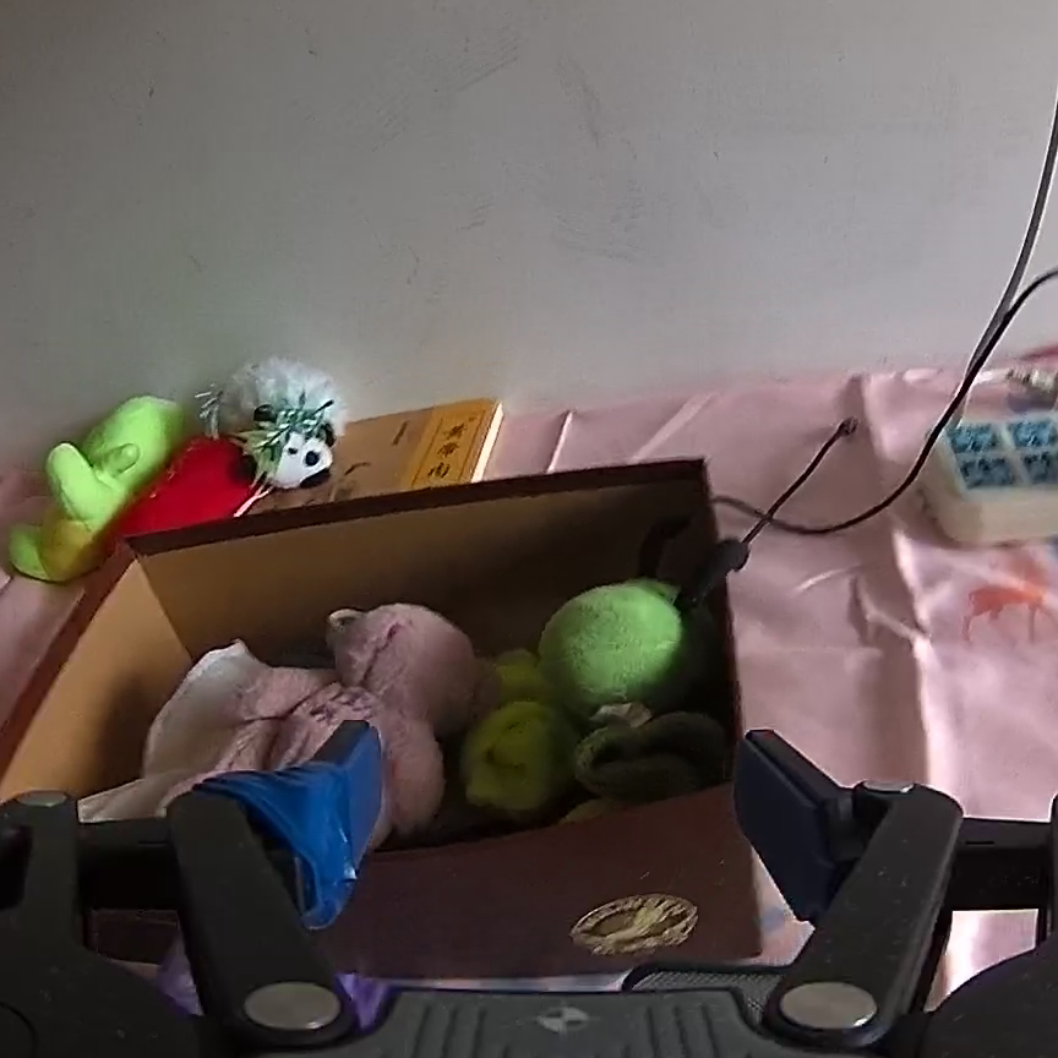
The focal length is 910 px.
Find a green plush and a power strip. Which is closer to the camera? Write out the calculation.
Green plush: pixel (619, 641), depth ~ 32.2 cm
Power strip: pixel (999, 480), depth ~ 48.7 cm
Depths: 32.2 < 48.7
Closer to the camera: green plush
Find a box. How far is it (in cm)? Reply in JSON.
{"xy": [619, 889], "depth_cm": 28.0}
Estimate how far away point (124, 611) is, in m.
0.45
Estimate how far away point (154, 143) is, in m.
0.62
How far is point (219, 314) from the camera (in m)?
0.70
